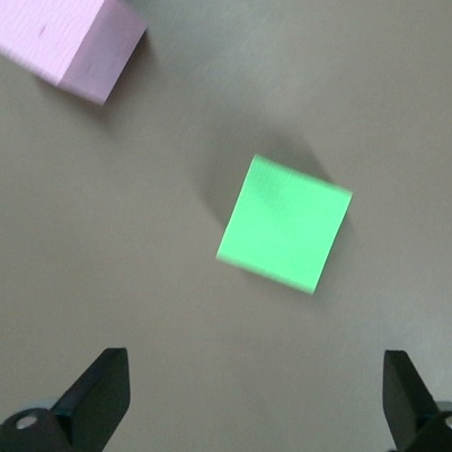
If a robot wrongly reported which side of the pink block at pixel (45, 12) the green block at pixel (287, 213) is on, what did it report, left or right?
left
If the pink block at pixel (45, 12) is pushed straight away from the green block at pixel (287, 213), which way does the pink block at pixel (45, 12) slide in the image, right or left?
left
